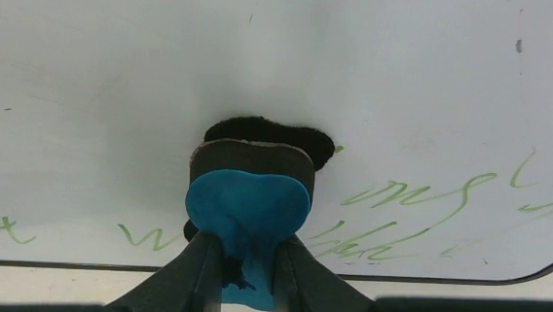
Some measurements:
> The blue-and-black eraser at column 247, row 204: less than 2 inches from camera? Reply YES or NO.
NO
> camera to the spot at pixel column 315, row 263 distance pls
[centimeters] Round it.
Estimated at 10 centimeters.
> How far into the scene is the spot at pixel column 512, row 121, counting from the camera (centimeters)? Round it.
It's 13 centimeters away.
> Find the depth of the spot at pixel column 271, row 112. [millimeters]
Looks like 127 millimeters.
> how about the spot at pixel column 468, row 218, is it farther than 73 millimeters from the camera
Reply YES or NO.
YES
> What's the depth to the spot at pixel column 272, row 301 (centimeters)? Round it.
Around 14 centimeters.
